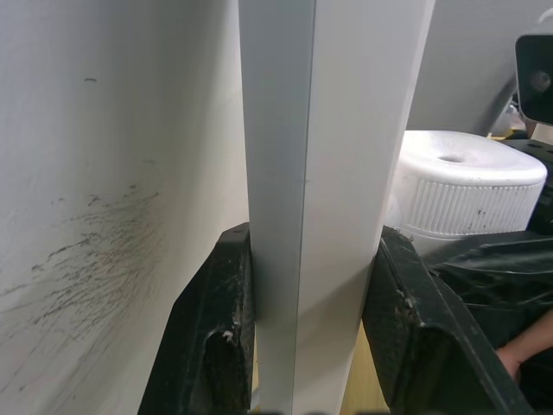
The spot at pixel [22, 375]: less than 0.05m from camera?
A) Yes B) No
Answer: B)
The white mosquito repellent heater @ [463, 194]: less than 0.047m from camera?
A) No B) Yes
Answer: A)
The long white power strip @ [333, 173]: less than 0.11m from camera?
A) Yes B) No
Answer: A)
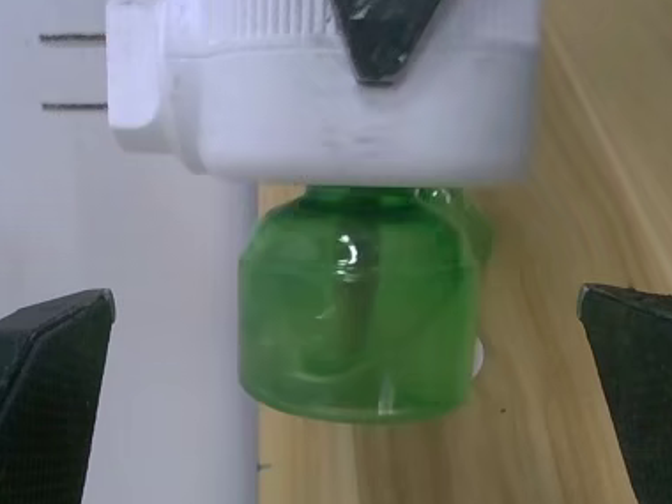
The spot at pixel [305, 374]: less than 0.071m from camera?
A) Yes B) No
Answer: B)
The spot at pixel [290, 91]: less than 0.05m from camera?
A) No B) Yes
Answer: A)
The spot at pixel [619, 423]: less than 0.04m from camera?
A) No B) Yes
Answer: A)
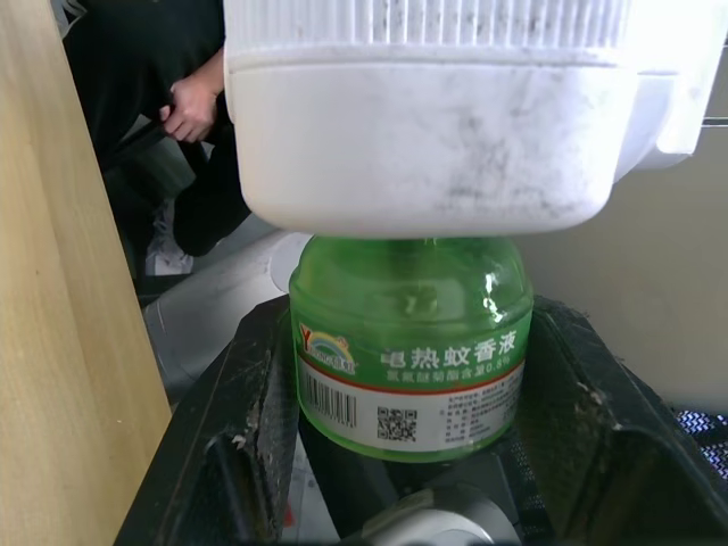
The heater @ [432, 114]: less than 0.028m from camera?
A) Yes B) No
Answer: B)
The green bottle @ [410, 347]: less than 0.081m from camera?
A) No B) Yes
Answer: B)
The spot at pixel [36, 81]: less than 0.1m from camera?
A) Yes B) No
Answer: B)
